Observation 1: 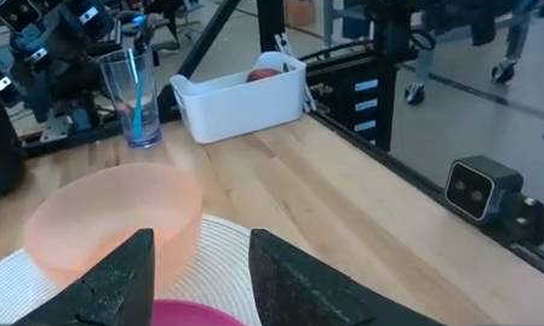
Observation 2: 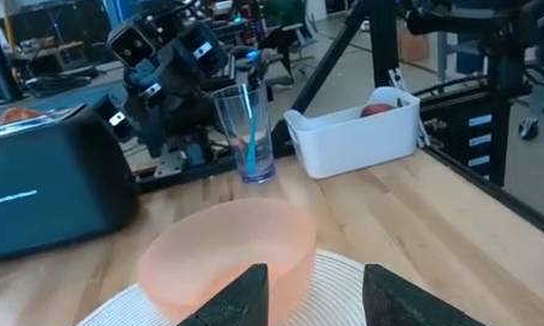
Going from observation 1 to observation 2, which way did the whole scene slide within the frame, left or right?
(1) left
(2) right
(2) right
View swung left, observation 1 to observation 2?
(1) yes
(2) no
(1) yes
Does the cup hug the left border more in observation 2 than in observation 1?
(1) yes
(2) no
(2) no
